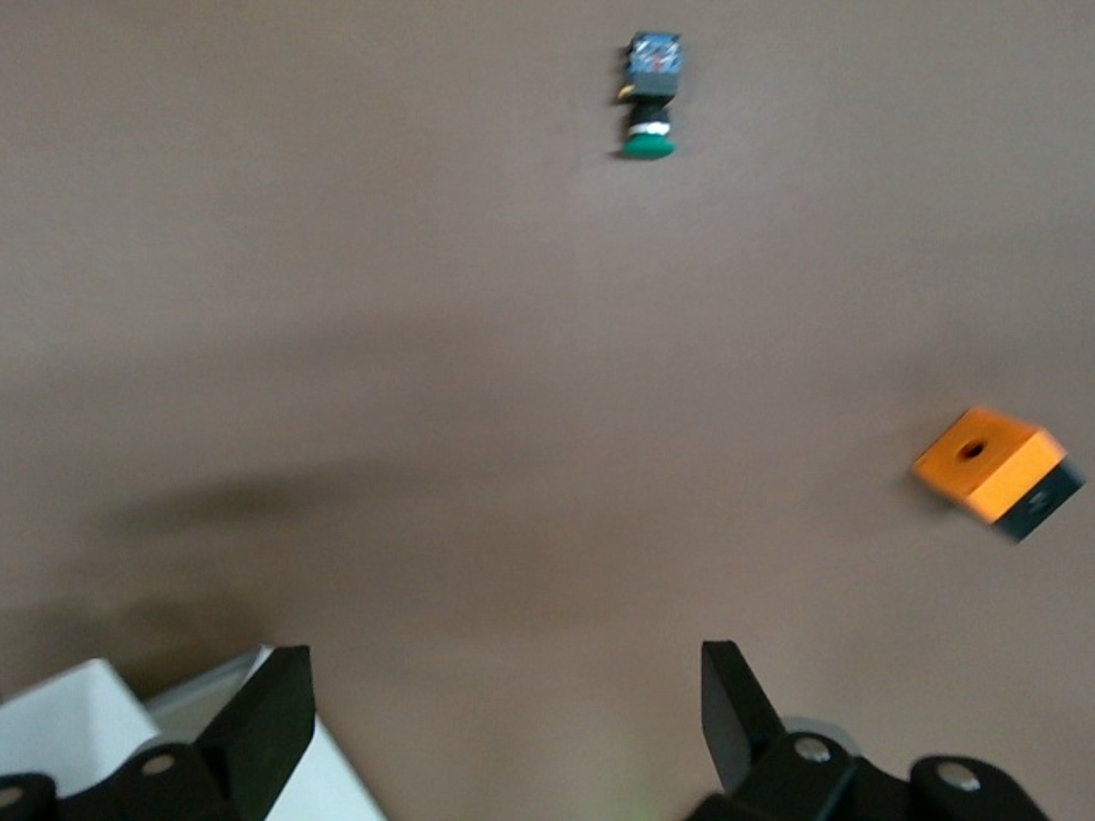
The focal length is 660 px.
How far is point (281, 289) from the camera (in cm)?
50.4
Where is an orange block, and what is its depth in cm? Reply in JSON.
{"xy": [994, 471], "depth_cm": 51.2}
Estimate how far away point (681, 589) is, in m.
0.60
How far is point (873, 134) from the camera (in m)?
0.51
